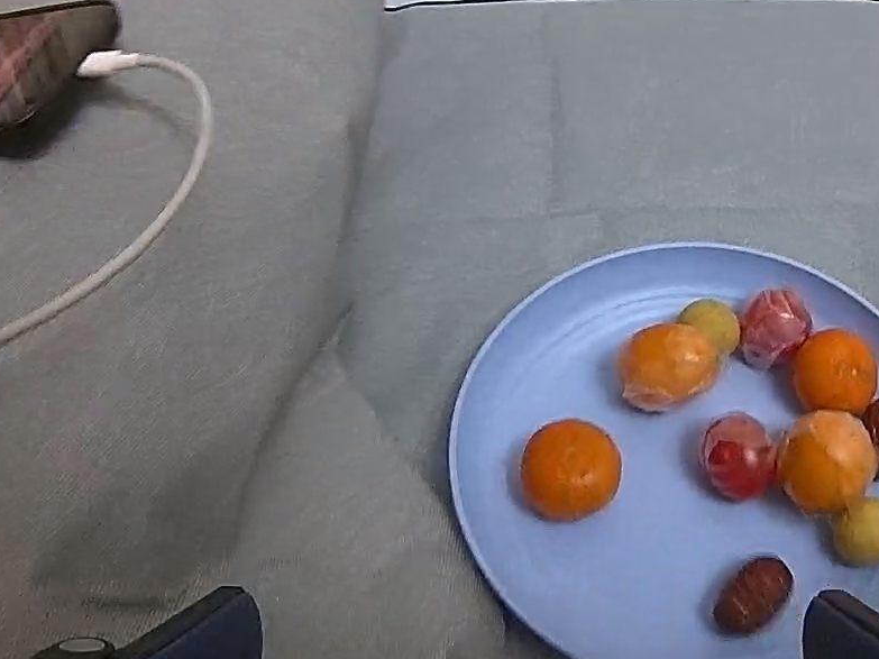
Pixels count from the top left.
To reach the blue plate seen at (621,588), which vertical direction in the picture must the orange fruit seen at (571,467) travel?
down
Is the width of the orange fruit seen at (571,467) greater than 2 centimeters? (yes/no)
yes
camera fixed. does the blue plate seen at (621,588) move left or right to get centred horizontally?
left
